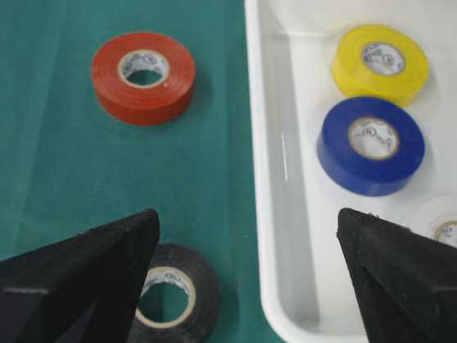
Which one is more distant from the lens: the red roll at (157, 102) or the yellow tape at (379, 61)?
My answer is the yellow tape.
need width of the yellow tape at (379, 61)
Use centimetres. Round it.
Probably around 7 cm.
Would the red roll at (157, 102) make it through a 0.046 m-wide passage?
No.
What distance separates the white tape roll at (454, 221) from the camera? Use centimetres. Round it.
Close to 34 cm.
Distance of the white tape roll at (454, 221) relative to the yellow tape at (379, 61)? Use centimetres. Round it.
It's about 15 cm.
